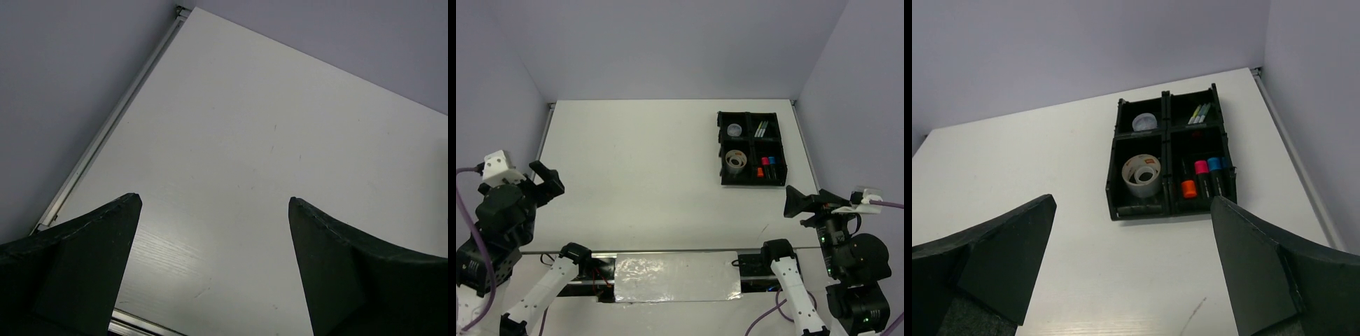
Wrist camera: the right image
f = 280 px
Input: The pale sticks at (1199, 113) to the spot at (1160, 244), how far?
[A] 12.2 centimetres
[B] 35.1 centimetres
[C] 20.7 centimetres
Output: [B] 35.1 centimetres
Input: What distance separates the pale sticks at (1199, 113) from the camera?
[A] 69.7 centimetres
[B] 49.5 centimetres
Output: [A] 69.7 centimetres
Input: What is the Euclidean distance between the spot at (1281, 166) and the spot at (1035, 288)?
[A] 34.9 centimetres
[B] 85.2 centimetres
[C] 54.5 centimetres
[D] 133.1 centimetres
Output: [C] 54.5 centimetres
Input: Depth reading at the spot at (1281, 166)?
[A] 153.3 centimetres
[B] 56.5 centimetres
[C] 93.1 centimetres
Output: [B] 56.5 centimetres
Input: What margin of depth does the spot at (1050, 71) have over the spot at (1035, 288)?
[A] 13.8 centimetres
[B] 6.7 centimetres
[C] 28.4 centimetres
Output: [C] 28.4 centimetres
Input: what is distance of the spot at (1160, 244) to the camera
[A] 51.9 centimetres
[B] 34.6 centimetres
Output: [A] 51.9 centimetres
